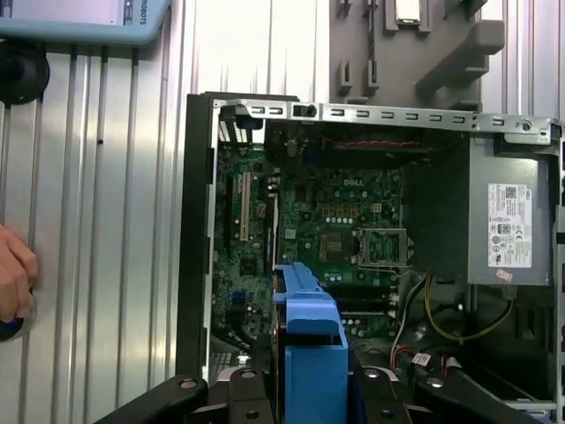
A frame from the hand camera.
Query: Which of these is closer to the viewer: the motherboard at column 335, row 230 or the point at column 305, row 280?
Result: the point at column 305, row 280
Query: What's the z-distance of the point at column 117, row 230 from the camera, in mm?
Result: around 458 mm
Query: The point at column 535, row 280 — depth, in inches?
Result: around 12.7 in
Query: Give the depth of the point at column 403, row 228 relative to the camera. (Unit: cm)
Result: around 45.9 cm
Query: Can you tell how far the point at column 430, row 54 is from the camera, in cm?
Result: around 48.2 cm
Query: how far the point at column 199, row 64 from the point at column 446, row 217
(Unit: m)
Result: around 0.368 m
